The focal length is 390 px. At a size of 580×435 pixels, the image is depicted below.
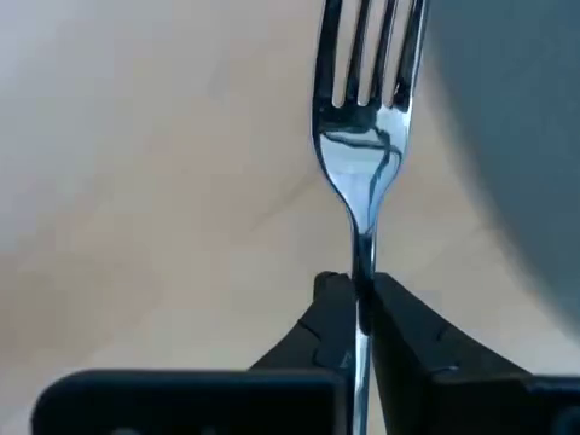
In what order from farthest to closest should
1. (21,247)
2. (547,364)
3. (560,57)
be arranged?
(21,247) → (547,364) → (560,57)

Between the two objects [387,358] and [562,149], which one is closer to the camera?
[387,358]

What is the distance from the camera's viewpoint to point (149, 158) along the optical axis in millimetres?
154

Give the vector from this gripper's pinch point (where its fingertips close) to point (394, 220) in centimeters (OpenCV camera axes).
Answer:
(2.2, -1.9, 3.0)

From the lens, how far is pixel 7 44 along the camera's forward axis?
153 millimetres

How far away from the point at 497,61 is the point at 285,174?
0.081 meters

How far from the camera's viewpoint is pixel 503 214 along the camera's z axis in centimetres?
13.3

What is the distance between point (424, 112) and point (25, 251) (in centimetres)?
17.1

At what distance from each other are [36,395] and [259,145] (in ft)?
0.522

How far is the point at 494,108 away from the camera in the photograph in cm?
12.6

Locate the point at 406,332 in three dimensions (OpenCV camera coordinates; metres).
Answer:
(0.020, 0.020, 0.067)

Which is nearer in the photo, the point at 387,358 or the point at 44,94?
the point at 387,358

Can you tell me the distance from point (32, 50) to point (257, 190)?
0.099 metres

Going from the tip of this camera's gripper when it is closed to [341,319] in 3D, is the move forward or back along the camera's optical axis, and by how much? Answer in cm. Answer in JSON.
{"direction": "back", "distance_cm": 3.5}

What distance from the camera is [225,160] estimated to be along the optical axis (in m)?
0.151

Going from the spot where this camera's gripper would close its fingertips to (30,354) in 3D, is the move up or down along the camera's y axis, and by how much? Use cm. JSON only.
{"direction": "down", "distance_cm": 4.3}

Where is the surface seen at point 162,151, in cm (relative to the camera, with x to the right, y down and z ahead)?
(-4.9, -2.5, 15.4)

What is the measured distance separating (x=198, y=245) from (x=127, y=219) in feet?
0.102

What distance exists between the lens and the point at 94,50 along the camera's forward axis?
146mm

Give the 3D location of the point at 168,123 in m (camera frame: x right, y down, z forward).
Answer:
(-0.045, -0.035, 0.149)

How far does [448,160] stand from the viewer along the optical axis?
130 millimetres

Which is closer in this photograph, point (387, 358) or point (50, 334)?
point (387, 358)

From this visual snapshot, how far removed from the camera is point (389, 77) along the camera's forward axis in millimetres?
98

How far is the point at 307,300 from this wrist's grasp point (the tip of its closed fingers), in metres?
0.051

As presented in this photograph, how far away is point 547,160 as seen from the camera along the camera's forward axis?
126 mm

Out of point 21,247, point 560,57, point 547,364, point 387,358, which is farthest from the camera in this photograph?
point 21,247
